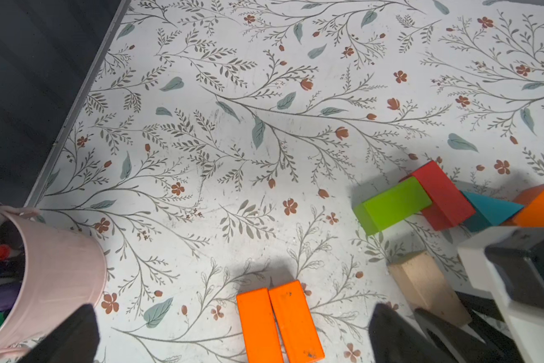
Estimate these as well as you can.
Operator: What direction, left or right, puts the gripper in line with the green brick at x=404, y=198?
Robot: Pretty sure it's right.
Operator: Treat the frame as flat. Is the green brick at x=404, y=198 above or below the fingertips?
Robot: In the frame, the green brick at x=404, y=198 is above the fingertips.
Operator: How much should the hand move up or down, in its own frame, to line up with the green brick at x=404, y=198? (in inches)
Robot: Shift 2.6 in down.
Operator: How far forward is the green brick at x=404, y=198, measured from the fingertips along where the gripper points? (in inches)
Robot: About 6.4 in along the axis.
